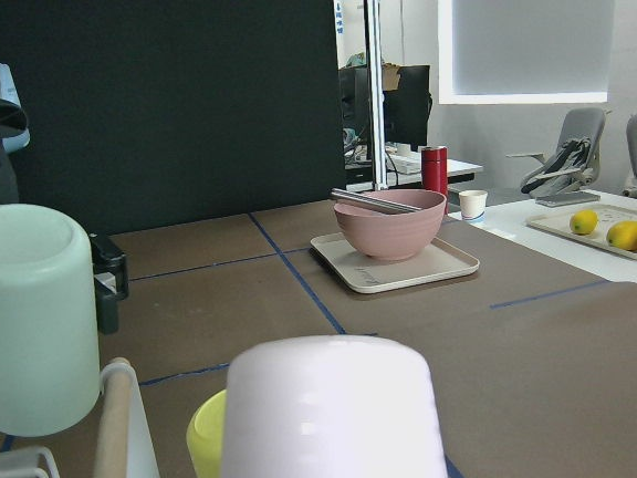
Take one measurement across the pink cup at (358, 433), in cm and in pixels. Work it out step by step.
True span ≈ 5.2 cm
Edges: (225, 433), (440, 433)
Span in pixels = 440 - 225 = 215 px
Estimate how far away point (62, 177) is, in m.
1.279
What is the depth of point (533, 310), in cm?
67.6
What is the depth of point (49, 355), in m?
0.258
